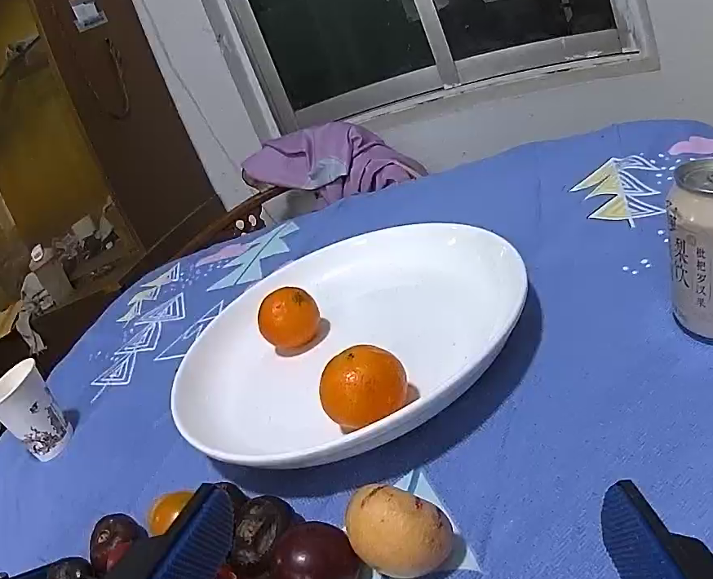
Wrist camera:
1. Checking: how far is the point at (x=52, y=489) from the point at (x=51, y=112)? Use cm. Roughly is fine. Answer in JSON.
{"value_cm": 122}
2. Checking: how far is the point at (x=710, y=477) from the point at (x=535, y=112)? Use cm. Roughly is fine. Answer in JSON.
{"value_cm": 127}
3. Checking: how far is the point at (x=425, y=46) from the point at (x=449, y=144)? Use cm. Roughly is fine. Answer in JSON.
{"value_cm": 32}
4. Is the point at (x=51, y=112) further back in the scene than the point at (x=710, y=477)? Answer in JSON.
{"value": true}
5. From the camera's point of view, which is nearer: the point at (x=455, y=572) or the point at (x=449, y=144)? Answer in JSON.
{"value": "point at (x=455, y=572)"}
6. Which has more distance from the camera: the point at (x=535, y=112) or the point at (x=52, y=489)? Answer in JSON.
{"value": "point at (x=535, y=112)"}
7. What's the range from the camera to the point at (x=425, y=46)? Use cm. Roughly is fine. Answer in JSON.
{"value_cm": 137}
